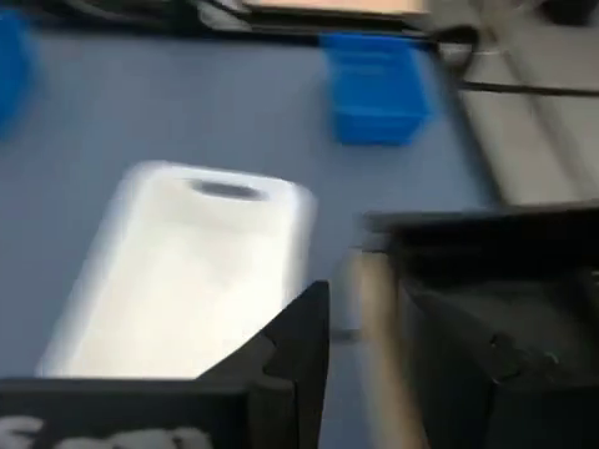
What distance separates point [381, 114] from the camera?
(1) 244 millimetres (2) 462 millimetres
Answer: (2)
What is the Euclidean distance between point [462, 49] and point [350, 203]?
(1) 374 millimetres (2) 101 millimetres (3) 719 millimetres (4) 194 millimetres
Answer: (1)
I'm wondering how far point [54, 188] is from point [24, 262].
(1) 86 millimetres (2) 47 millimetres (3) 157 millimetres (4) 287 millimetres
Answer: (1)
